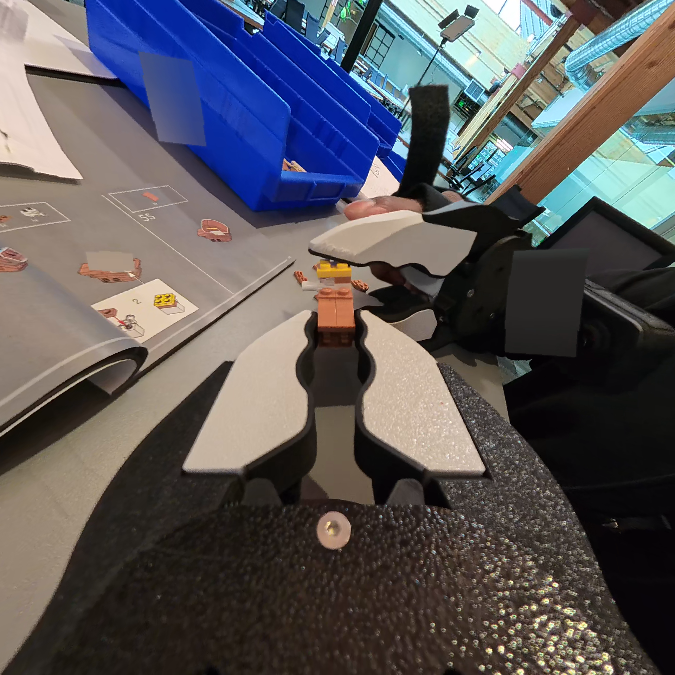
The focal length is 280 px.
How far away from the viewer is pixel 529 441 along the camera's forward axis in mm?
296

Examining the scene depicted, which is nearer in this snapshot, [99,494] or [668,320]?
[99,494]

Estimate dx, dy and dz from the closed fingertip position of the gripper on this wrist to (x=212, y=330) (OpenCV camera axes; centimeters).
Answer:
(-8.2, 0.6, 4.4)

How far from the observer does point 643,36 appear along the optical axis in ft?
3.63

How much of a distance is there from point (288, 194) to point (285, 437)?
284 millimetres

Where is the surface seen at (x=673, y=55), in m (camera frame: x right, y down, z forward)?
(1.254, -1.052, 1.057)

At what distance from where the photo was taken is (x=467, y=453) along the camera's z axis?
66 millimetres

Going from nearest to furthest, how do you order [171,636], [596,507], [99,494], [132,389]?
[171,636] → [99,494] → [132,389] → [596,507]

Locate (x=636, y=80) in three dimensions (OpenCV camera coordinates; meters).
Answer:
(1.176, -1.009, 1.113)

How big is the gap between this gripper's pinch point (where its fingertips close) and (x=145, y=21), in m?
0.35

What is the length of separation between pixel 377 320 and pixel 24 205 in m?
0.22

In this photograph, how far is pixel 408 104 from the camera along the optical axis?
449.1 centimetres

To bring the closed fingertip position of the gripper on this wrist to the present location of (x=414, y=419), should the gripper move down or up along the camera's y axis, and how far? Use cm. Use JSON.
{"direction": "down", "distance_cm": 3.2}

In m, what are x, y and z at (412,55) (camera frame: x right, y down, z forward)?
(1.287, -4.821, 4.833)

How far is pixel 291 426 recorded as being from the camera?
7.2cm

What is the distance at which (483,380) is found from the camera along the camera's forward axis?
1.137ft

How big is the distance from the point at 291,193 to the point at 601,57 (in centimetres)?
615.0

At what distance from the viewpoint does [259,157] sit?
0.863ft

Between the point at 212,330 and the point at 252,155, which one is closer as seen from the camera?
the point at 212,330

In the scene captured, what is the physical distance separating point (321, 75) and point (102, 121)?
443 mm

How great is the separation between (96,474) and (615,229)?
105.4 cm

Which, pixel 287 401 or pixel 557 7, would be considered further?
pixel 557 7

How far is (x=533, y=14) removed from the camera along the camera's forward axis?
14.425 ft

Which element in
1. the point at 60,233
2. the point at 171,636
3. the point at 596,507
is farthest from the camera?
the point at 596,507

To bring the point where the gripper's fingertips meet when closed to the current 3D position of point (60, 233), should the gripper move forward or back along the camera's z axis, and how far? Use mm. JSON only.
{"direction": "forward", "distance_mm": 24}

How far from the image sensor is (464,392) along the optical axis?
0.08 metres

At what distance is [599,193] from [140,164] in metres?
5.43
